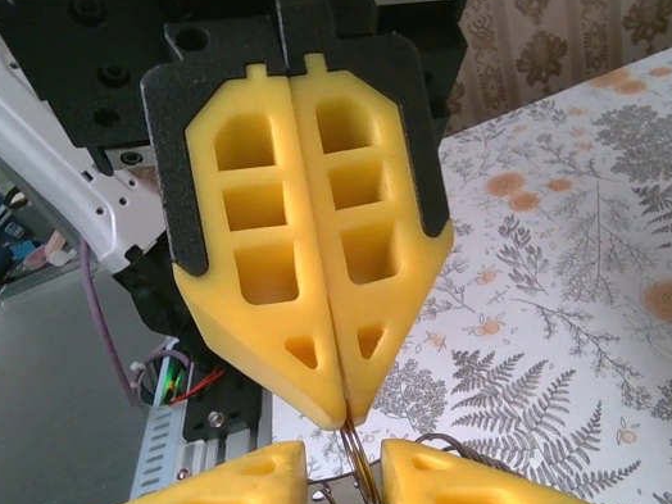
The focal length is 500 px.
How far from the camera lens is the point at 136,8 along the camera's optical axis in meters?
0.095

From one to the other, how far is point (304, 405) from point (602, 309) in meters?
0.351

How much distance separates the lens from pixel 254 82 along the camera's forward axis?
9.1cm

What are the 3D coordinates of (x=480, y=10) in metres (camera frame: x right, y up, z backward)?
(0.182, 0.303, -0.638)

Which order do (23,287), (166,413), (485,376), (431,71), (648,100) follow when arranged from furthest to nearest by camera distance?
(23,287), (648,100), (166,413), (485,376), (431,71)

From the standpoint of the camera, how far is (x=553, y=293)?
0.401 metres

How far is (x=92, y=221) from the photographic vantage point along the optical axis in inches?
14.73

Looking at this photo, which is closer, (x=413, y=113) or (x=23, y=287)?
(x=413, y=113)

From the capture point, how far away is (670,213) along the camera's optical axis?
16.45 inches

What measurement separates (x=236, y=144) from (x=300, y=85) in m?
0.016

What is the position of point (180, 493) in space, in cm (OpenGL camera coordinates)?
(-2.3, -3.5, -7.1)

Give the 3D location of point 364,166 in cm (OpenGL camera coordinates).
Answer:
(0.5, 1.6, -9.2)

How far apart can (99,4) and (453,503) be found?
0.105 metres

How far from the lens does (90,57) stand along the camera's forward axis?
102mm

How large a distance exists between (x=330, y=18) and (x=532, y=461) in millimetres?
304

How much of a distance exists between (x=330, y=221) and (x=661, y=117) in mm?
561

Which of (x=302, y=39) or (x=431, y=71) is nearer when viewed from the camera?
(x=302, y=39)

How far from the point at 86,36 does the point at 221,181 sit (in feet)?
0.138

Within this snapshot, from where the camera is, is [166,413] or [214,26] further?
[166,413]

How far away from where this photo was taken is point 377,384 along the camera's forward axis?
8.7 cm

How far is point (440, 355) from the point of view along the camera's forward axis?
397mm

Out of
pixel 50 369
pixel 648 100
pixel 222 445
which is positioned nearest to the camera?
pixel 222 445

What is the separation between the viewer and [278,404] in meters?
0.422
